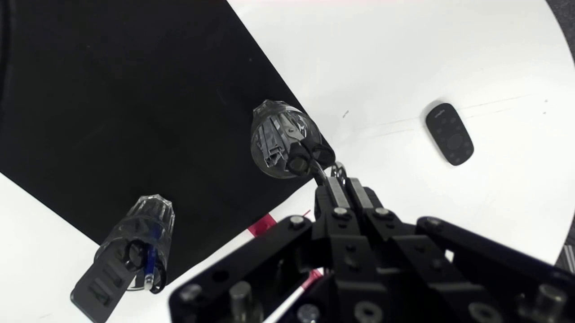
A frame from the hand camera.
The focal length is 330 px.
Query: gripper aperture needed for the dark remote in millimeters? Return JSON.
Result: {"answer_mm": 51}
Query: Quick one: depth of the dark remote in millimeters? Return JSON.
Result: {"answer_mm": 520}
